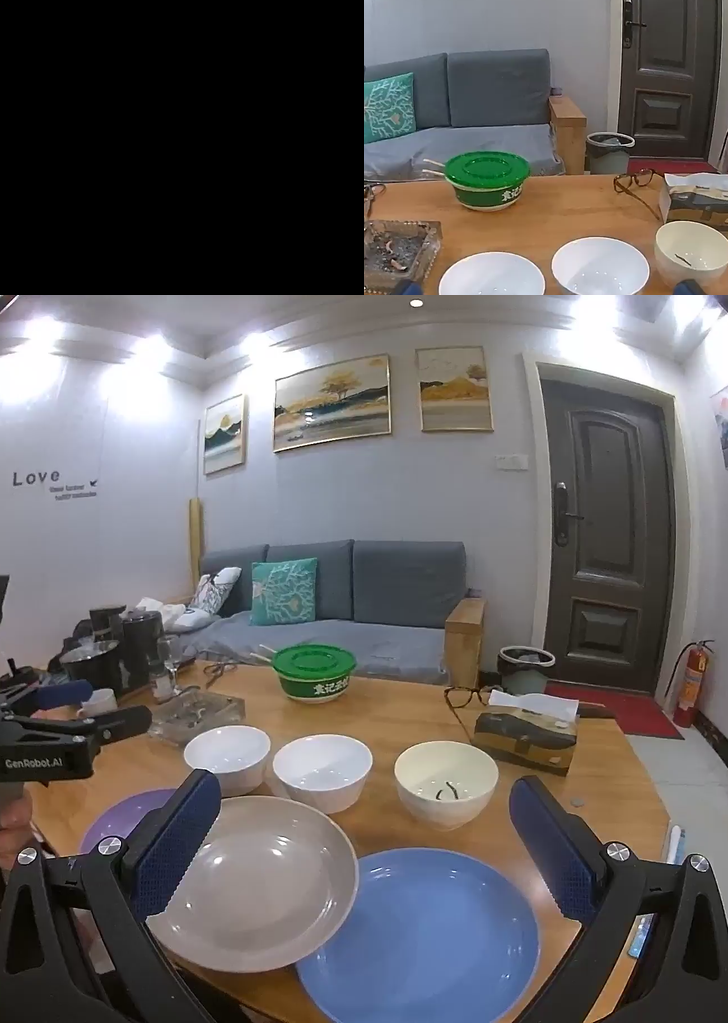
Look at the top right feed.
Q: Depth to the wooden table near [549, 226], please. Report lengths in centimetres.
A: 52 cm
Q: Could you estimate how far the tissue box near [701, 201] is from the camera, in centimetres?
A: 49 cm
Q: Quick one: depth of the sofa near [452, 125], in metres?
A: 1.73 m
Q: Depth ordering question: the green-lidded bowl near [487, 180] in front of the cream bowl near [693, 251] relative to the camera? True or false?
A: false
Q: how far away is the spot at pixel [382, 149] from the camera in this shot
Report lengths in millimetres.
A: 1365 mm
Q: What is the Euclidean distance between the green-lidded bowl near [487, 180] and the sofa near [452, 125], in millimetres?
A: 1282 mm
